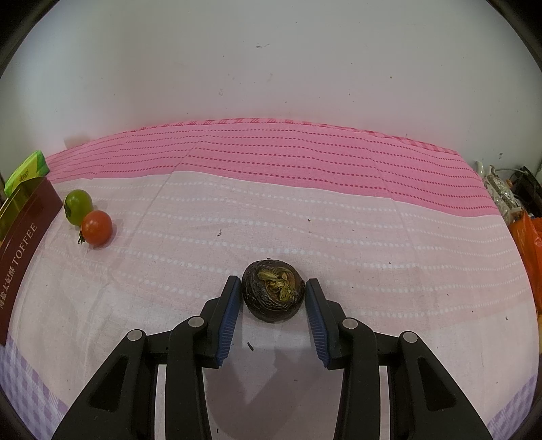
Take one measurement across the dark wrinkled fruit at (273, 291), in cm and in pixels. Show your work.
Physical span ≈ 3.6 cm
Edge pixels: (273, 259), (273, 322)
Span in pixels = 322 − 259 = 63 px
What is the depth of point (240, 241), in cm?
15.1
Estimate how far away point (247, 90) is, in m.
0.26
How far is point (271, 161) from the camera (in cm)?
21.9
